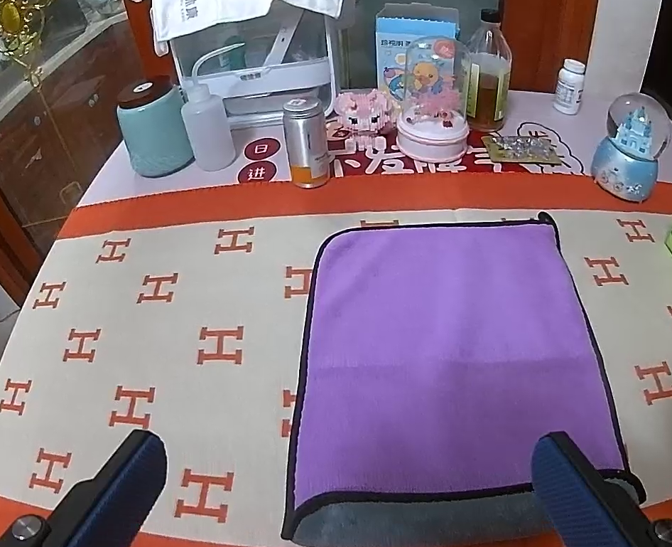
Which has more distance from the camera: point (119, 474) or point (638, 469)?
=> point (638, 469)
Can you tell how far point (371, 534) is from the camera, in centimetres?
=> roughly 27.5cm
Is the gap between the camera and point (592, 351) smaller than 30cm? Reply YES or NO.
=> NO
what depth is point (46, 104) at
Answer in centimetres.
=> roughly 83.5cm
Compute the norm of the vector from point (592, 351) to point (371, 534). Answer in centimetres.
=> roughly 27.3cm
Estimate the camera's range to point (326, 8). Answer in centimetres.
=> roughly 52.5cm
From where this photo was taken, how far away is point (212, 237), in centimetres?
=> roughly 52.6cm
